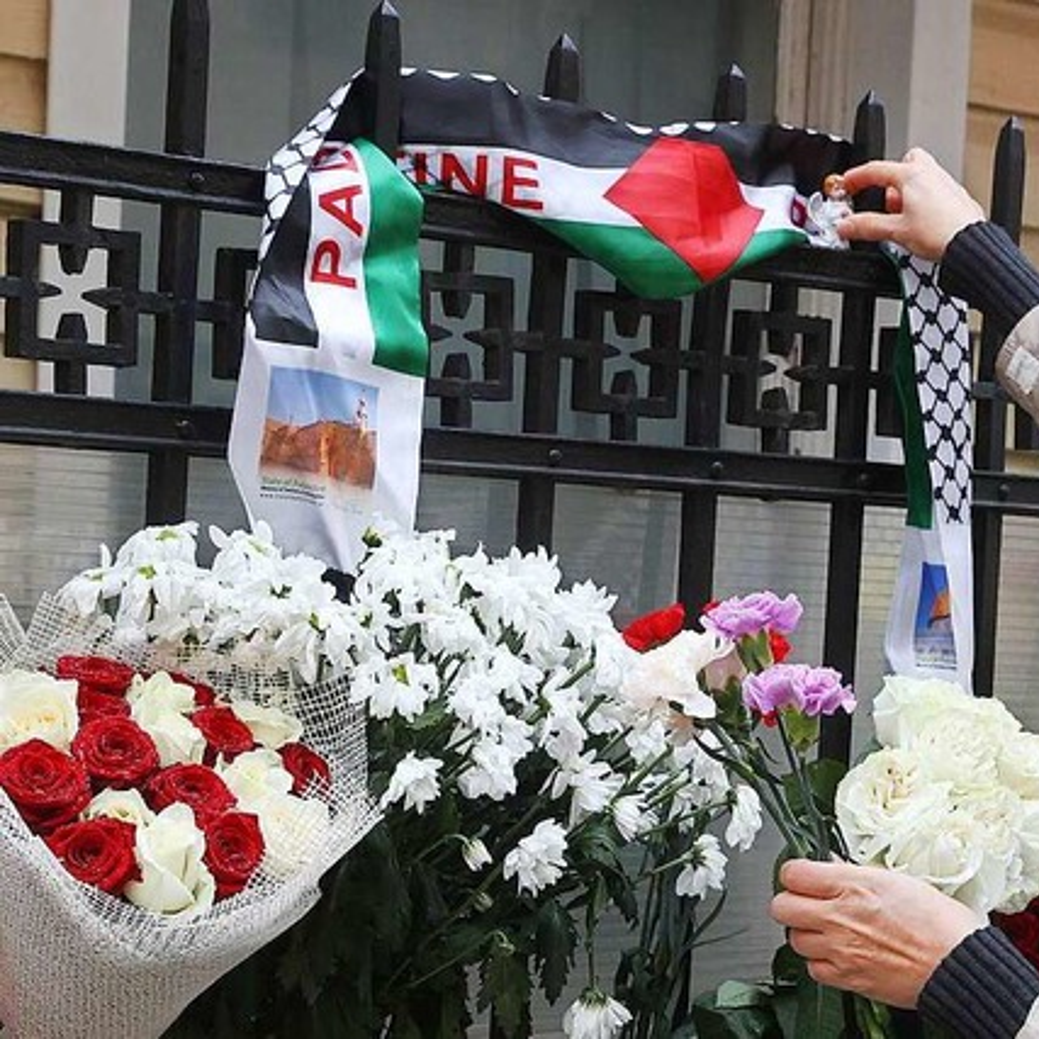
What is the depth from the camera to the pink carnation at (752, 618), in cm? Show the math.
Edges: (700, 618), (803, 611)
Real span across the line of sight ≈ 11.3 cm
Apparent span = √((803 − 700)² + (618 − 611)²) = 103 px
Focal length ≈ 2260 px
Depth = focal length × real span / apparent span = 2260 × 11.3 / 103 = 247.9 cm
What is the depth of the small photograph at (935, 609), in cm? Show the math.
Edges: (928, 561), (937, 668)
Real span across the line of sight ≈ 14.3 cm
Apparent span = √((937 − 928)² + (668 − 561)²) = 107 px
Depth = focal length × real span / apparent span = 2260 × 14.3 / 107 = 302.0 cm
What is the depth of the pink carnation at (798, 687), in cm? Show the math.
Edges: (742, 690), (851, 691)
Real span across the line of sight ≈ 11.8 cm
Apparent span = √((851 − 742)² + (691 − 690)²) = 109 px
Depth = focal length × real span / apparent span = 2260 × 11.8 / 109 = 244.7 cm
